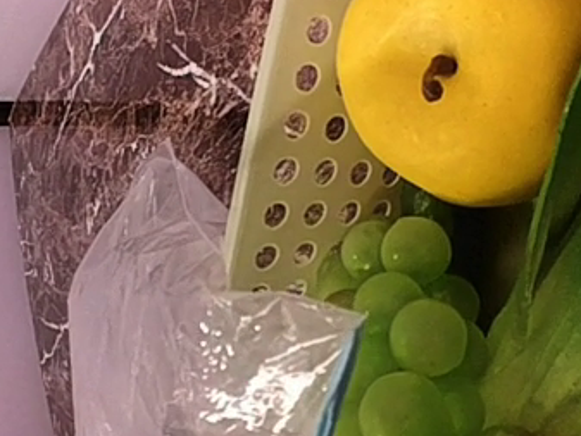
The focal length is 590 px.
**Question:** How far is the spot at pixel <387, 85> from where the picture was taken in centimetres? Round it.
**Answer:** Around 15 cm.

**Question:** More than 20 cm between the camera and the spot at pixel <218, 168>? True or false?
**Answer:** True.

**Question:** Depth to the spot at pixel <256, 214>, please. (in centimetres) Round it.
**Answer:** Around 18 cm.

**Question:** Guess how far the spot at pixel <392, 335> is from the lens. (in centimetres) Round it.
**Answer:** Around 13 cm.

